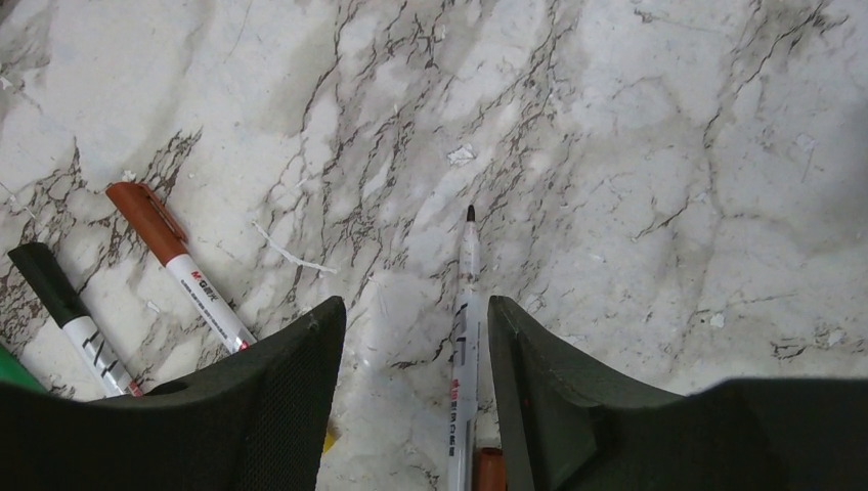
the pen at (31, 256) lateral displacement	Left 0.16m.
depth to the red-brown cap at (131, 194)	0.18m.
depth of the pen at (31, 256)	0.18m.
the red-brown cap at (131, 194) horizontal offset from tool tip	Left 0.12m.
